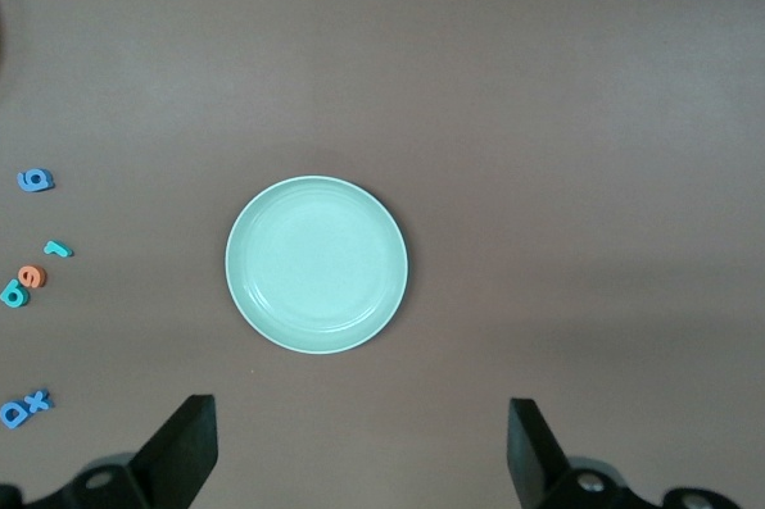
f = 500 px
(1) which way to nudge the arm for the blue plate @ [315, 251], left or right
Solution: Left, that's it.
(2) What distance is the blue plate from the camera at?
Solution: The blue plate sits about 22 in away.
